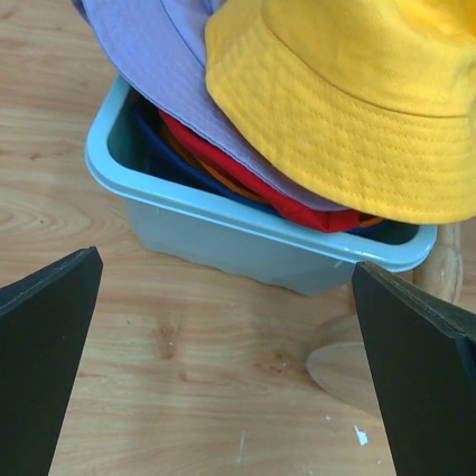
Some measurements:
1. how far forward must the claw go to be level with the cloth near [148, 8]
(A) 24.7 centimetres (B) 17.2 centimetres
(B)
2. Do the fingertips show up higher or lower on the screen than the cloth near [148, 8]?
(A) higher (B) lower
(B)
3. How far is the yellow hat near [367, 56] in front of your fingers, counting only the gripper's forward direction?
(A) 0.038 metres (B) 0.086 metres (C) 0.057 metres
(B)
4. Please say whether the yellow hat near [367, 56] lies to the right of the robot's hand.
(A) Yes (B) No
(A)
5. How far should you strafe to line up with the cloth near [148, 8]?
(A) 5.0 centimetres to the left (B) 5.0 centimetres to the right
(A)
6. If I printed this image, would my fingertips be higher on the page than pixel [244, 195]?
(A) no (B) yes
(A)
